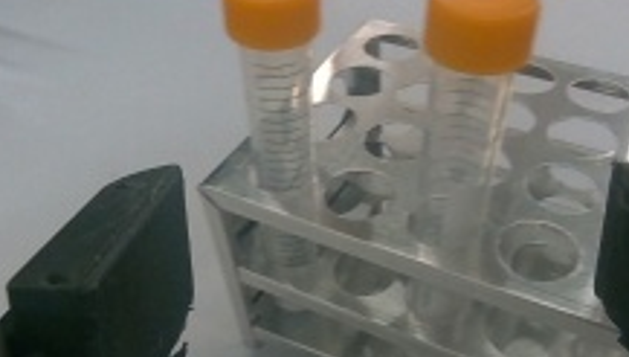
1. What's the camera's distance to the surface at x=73, y=239 in mm? A rough figure will do. Reply in plain English.
Maybe 81 millimetres.
2. How far back from the lens is the surface at x=24, y=74 in mm? A rough figure will do. Reply in plain English.
It's about 367 millimetres away.
3. Is the surface at x=534, y=24 further back in the scene than the surface at x=33, y=285? Reply YES or NO.
YES
4. What's the range from the camera to the surface at x=85, y=62 in mm? A rough figure will do. Reply in plain English.
Roughly 372 millimetres from the viewpoint.
5. How far does the surface at x=111, y=346 lie from the point of view of this shot in mm? A rough figure will do. Reply in plain English.
Estimated at 74 millimetres.
6. What distance is the surface at x=155, y=140 from the camera at in mm? A rough figure will do. Reply in plain English.
Roughly 311 millimetres from the viewpoint.
